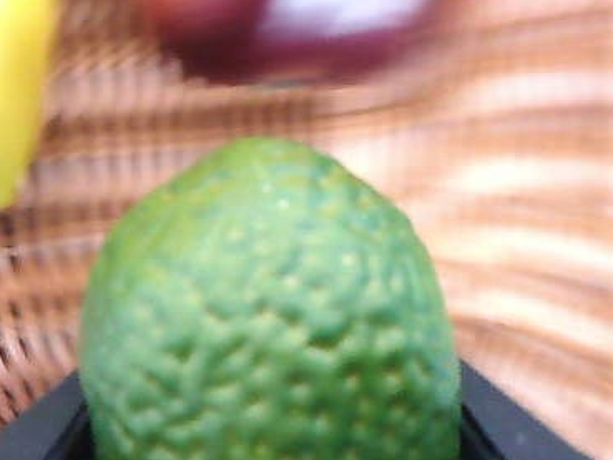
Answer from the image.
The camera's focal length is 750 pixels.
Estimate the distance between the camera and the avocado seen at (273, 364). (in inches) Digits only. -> 3.1
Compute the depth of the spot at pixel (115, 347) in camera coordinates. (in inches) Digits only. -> 3.3
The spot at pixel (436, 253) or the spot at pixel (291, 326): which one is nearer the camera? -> spot at pixel (291, 326)
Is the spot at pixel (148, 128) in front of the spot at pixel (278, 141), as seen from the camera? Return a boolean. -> false
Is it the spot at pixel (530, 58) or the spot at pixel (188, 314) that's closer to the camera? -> spot at pixel (188, 314)
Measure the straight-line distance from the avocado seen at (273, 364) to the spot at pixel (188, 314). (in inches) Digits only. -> 0.4
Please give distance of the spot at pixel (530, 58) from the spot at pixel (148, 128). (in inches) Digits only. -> 3.7
